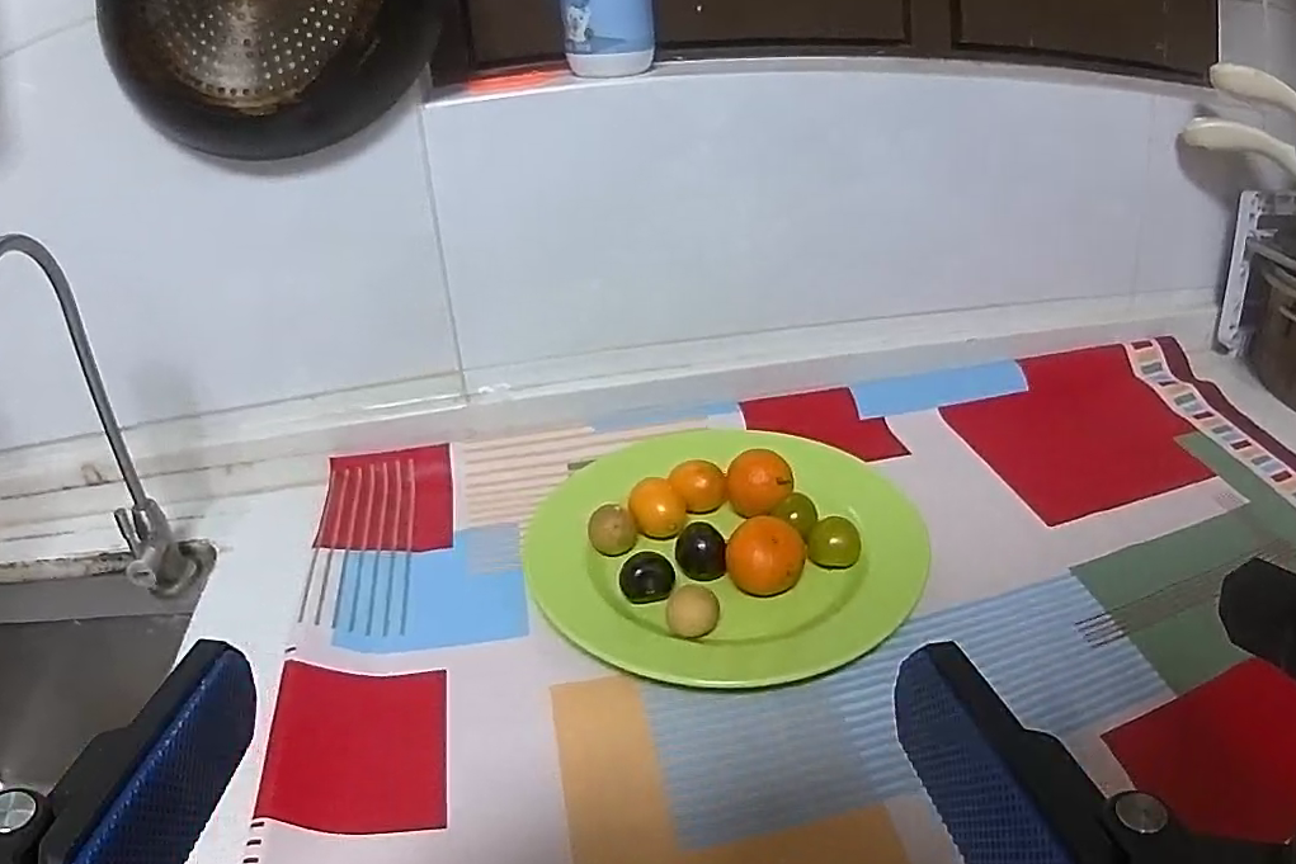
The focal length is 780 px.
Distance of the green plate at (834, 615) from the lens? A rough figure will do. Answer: ~36 centimeters
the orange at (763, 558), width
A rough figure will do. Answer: ~4 centimeters
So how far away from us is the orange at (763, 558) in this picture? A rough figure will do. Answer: ~37 centimeters
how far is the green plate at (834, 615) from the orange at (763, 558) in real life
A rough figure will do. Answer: ~5 centimeters
